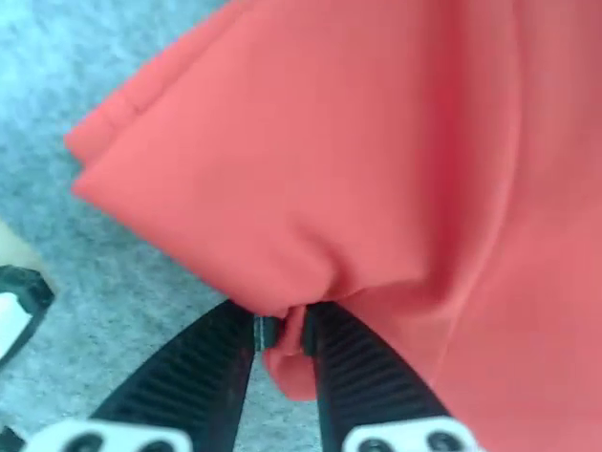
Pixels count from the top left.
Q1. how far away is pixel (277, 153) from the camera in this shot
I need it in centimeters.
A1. Maybe 11.9 cm.

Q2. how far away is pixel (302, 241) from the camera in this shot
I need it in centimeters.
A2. Maybe 12.7 cm.

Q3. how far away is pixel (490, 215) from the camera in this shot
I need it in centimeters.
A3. Maybe 12.4 cm.

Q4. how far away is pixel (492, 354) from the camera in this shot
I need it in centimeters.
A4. Maybe 14.7 cm.

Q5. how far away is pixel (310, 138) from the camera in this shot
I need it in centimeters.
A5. Maybe 11.7 cm.

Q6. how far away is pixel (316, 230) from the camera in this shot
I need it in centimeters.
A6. Maybe 12.6 cm.

